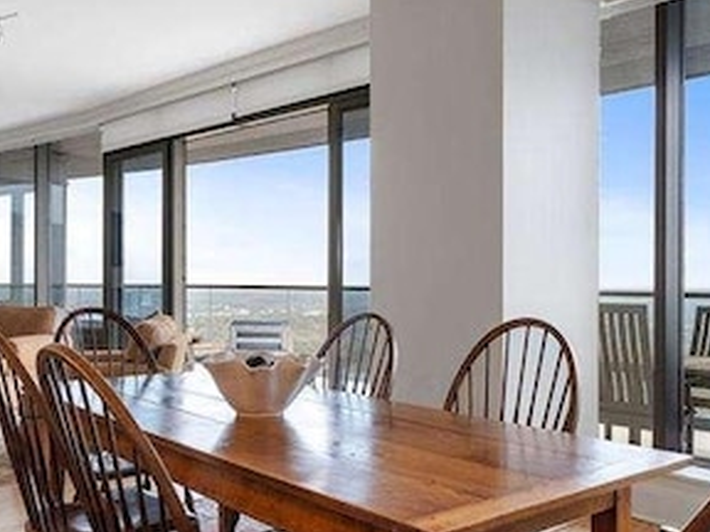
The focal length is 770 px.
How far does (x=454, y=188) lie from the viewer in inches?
136

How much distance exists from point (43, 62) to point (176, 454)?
15.6 feet

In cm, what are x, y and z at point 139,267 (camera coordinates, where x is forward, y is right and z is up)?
(694, -199, -2)

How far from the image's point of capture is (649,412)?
377 centimetres

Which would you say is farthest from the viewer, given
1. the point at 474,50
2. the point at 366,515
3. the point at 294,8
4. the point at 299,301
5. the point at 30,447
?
the point at 299,301

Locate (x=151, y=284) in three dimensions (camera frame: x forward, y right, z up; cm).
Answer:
(682, -184, -17)

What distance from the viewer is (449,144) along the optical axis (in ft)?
11.4

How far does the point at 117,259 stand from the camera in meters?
7.11

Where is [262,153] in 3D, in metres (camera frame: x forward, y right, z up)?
(6.48, -0.79, 0.93)

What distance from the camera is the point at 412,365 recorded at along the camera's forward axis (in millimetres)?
3601

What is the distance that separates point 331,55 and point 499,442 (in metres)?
3.63

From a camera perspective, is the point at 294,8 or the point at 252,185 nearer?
the point at 294,8

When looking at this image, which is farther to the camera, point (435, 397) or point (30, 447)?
point (435, 397)

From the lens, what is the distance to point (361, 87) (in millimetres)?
4890

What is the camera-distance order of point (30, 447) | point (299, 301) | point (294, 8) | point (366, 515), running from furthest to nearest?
point (299, 301) > point (294, 8) > point (30, 447) > point (366, 515)

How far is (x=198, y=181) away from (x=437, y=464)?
17.6ft

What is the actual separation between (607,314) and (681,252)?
48 centimetres

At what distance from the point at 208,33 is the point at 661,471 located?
429 cm

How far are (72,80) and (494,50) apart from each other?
407cm

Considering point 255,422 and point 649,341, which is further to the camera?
point 649,341

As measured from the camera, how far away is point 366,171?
493 cm

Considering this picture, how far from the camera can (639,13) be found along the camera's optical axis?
12.9ft

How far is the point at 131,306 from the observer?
23.0ft
